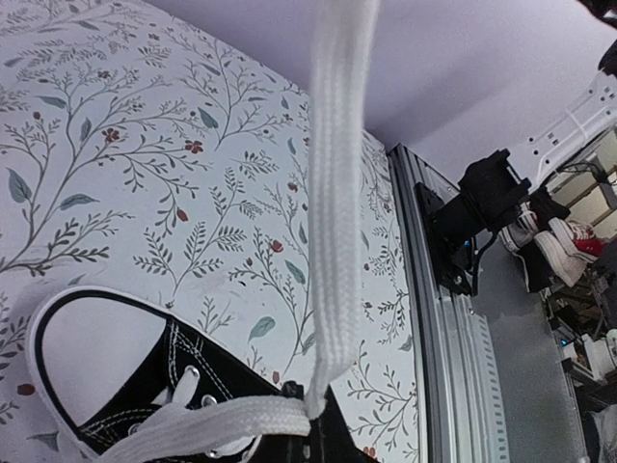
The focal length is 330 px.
The photo places pixel 244,336 at a depth of twenty centimetres.
The photo places pixel 283,306 at a depth of twenty-four centimetres.
The photo places pixel 228,195 at a depth of twenty-seven centimetres.
The photo places pixel 426,352 at a depth of thirty centimetres.
The photo places pixel 540,317 at a depth of fifty-eight centimetres.
The photo places pixel 463,49 at a depth of forty-six centimetres.
Pixel 81,121 has a depth from the camera of twenty-two centimetres.
